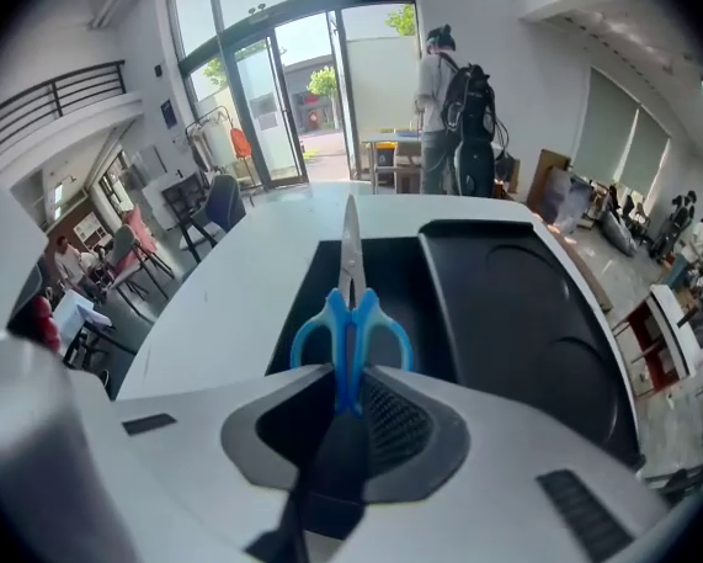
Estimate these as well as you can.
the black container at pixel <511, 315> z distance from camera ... 4.8 in.
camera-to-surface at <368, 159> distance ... 88.8 in.
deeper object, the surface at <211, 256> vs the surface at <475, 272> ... The surface at <211, 256>.
